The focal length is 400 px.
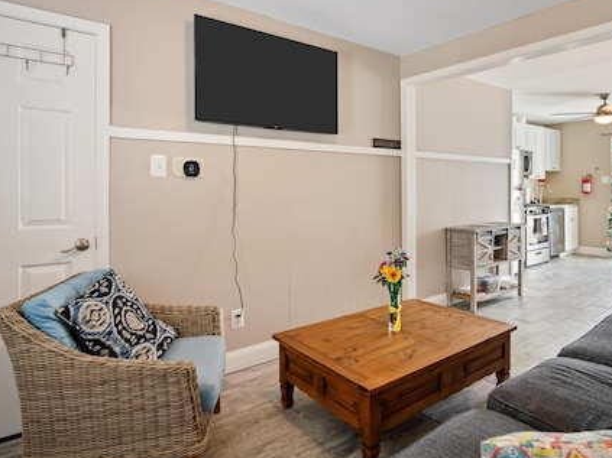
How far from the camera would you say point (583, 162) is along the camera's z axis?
22.7ft

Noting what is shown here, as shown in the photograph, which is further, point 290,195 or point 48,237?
point 290,195

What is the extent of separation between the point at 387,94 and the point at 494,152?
189 centimetres

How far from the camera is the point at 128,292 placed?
2.07 metres

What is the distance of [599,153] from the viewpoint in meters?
6.68

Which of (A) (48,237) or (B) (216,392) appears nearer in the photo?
(B) (216,392)

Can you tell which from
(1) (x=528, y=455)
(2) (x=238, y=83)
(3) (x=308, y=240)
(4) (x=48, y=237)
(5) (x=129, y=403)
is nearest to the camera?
(1) (x=528, y=455)

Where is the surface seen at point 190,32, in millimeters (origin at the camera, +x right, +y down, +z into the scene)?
(-729, -1253, 2521)

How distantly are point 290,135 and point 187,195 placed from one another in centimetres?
88

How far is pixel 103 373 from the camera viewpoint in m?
1.58

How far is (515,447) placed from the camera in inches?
29.3

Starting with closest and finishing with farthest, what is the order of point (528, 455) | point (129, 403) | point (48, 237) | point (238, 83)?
point (528, 455) < point (129, 403) < point (48, 237) < point (238, 83)

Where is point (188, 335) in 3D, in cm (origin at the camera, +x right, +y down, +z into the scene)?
(-61, 56, 221)

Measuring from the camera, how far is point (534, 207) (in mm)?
6145

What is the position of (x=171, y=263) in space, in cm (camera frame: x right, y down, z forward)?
(-82, 21, 257)

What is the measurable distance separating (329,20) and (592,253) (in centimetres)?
671

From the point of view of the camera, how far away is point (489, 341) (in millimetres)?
2151

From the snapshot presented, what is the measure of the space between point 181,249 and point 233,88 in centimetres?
108

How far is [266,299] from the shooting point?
9.70ft

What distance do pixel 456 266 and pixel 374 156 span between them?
1526 millimetres

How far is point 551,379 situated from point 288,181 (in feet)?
6.64

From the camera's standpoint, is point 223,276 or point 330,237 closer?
point 223,276

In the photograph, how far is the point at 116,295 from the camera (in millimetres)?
1948
